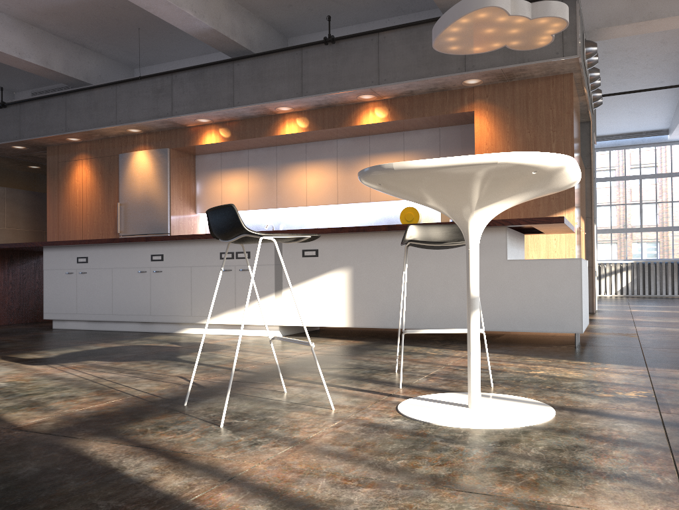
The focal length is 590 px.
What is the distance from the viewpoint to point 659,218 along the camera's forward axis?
14301 millimetres

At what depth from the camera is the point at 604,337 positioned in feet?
16.4

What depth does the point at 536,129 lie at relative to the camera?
21.2 ft

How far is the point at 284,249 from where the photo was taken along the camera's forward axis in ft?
17.4

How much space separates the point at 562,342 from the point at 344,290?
6.04ft

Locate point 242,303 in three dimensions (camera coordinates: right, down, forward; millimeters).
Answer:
(-1141, 335, 5486)

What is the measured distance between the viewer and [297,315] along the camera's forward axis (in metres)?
5.25

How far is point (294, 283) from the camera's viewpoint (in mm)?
5266

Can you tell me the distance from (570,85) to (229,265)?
4.08 metres

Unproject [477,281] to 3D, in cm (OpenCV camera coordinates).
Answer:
(46, 5, 237)

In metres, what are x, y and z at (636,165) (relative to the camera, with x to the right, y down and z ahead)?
(6.73, -2.54, 14.50)

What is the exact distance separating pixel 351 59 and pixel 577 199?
3090 mm

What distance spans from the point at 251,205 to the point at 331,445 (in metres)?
7.07

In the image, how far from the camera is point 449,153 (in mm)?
7439

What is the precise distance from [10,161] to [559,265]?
32.6 feet

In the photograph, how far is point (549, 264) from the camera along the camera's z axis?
14.4 feet

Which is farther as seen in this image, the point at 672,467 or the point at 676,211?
the point at 676,211

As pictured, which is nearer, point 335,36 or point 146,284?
point 146,284

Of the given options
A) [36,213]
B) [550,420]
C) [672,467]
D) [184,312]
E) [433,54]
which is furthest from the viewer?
[36,213]

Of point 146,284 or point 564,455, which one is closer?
point 564,455

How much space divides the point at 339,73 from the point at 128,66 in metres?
4.42

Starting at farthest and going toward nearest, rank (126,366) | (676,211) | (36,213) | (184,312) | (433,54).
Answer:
(676,211) > (36,213) > (433,54) > (184,312) > (126,366)

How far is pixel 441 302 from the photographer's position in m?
4.72
